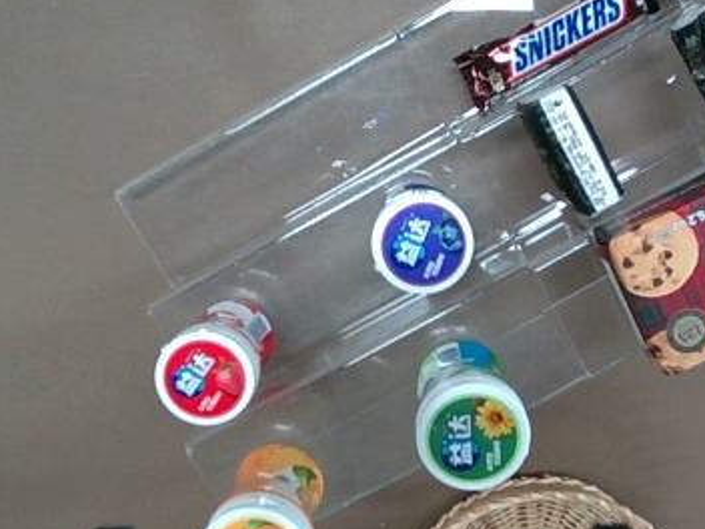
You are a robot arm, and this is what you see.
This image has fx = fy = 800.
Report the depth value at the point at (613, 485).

I'd estimate 0.598 meters.

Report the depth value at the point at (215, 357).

I'd estimate 0.424 meters.

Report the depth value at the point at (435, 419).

I'd estimate 0.379 meters.

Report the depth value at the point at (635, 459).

I'd estimate 0.593 meters.

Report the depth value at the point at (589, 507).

I'd estimate 0.580 meters.

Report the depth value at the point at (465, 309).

I'd estimate 0.565 meters.

